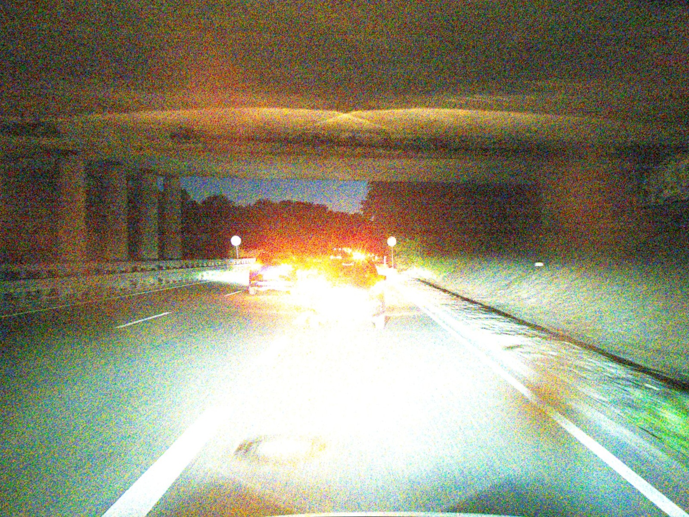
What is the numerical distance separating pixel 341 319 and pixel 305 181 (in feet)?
106

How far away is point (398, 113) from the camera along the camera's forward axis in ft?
68.9

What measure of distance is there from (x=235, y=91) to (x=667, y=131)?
52.5ft

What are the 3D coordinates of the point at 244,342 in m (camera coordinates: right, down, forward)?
(-1.79, 1.44, 12.56)

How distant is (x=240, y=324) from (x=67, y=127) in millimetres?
13297

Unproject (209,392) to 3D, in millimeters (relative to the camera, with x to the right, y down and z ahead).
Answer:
(-1547, 1460, 8002)

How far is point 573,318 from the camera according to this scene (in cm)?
1819

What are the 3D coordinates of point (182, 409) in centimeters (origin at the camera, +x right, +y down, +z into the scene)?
(-163, 145, 706)

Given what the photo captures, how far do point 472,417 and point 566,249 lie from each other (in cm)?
2448

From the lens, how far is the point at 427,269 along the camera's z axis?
54539mm

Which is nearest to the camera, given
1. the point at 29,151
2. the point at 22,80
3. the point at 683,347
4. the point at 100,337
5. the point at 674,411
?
the point at 674,411

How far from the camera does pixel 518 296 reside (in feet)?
85.1

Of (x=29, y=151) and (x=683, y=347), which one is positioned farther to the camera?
(x=29, y=151)

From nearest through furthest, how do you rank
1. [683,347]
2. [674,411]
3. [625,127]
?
1. [674,411]
2. [683,347]
3. [625,127]

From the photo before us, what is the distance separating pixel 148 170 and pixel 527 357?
29.9 metres

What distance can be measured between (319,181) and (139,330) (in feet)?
104

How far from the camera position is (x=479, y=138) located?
27029 mm

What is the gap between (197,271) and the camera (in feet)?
131

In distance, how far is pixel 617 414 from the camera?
21.6ft

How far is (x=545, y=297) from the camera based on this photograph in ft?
76.2

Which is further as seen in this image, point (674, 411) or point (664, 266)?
point (664, 266)

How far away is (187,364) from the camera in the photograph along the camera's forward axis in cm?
1017

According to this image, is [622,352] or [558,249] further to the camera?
[558,249]
